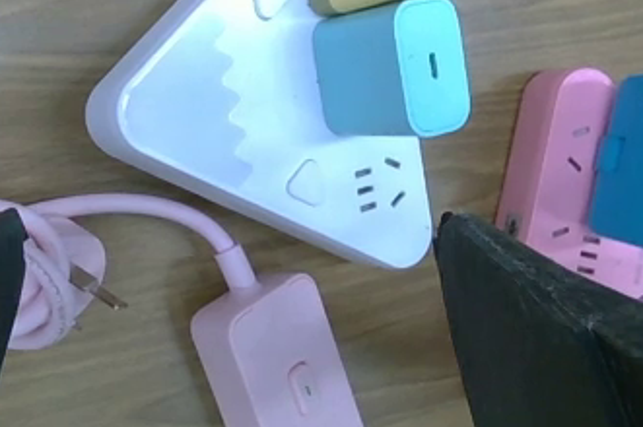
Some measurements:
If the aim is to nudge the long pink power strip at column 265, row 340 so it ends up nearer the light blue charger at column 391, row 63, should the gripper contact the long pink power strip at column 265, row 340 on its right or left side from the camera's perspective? left
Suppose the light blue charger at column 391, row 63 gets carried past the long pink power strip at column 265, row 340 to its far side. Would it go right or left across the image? left
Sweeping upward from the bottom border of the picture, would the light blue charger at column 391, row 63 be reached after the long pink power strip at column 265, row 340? yes
